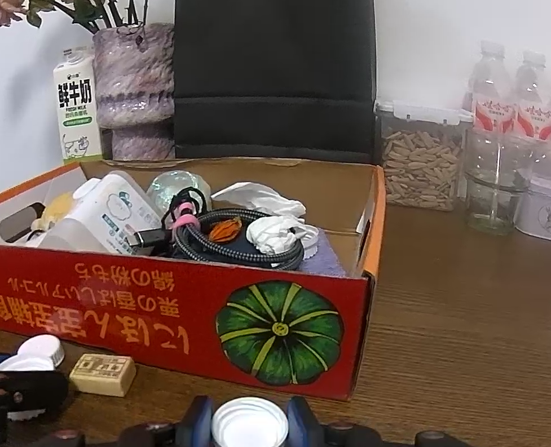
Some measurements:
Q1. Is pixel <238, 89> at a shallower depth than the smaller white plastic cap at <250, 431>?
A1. No

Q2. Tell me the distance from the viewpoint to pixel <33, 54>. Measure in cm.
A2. 70.0 cm

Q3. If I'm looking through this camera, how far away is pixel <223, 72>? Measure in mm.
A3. 511 mm

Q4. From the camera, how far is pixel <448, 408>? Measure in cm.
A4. 18.9 cm

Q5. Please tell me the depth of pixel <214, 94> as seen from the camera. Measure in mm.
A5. 524 mm

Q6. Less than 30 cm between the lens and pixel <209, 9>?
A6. No

